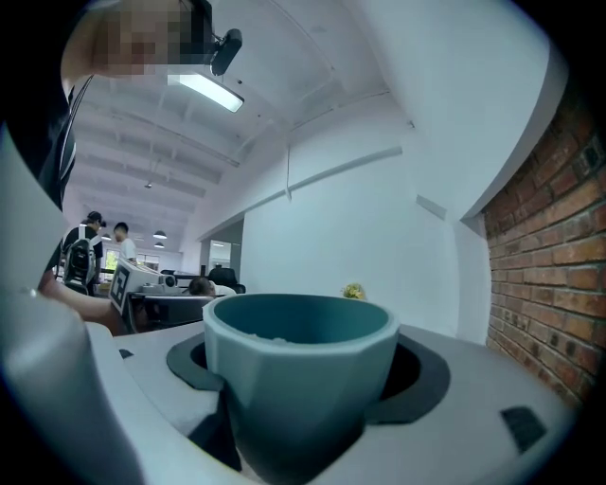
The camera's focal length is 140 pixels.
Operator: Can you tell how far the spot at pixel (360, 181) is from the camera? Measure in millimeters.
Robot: 1151
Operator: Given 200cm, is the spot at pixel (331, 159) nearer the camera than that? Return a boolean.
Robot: true
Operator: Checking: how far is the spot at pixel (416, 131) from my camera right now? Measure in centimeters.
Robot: 75.1
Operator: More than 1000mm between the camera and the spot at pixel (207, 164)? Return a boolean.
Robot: true
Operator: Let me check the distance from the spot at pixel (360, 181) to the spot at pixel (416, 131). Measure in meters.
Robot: 0.625
